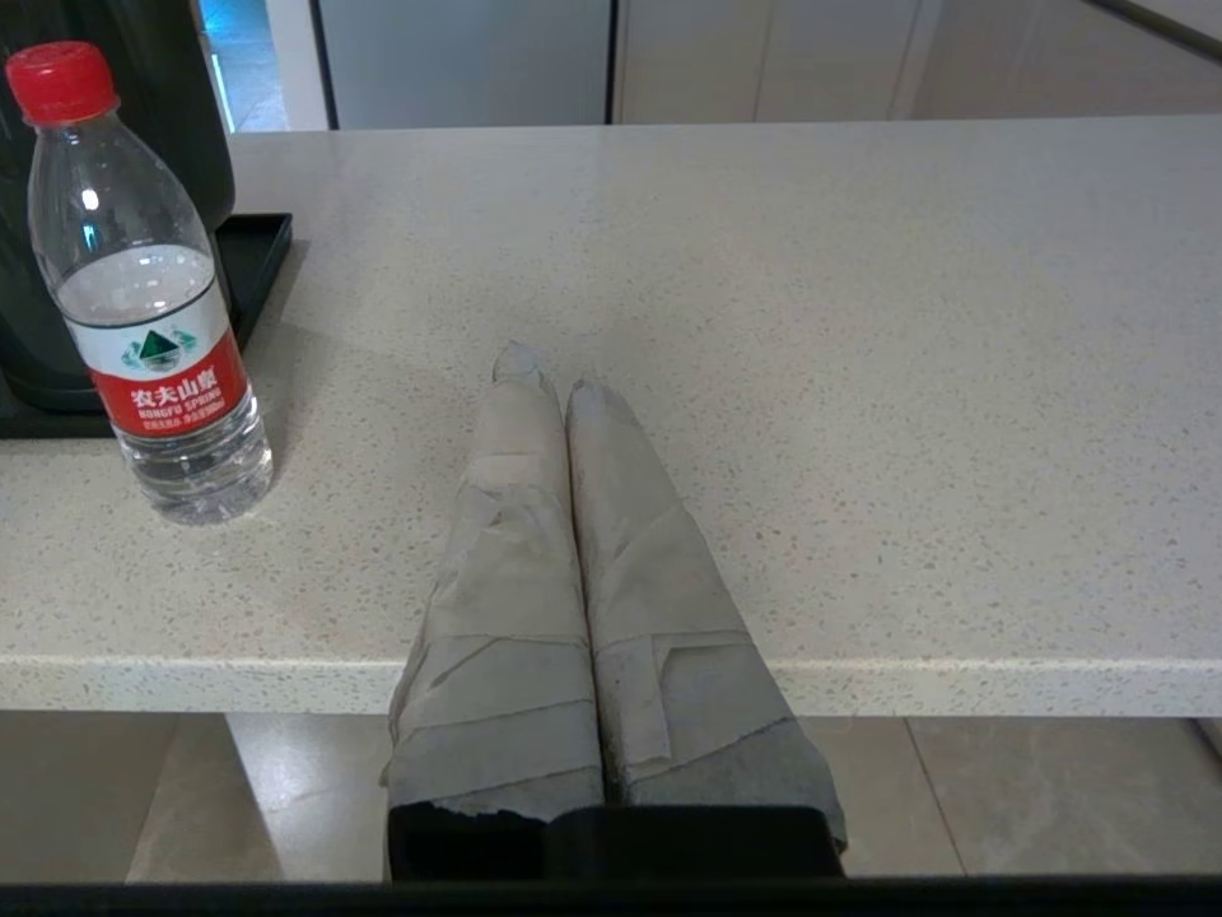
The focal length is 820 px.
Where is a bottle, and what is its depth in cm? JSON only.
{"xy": [116, 231], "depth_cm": 29.2}
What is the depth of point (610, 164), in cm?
68.1
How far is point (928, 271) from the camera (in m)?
0.534
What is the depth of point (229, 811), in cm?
113.9
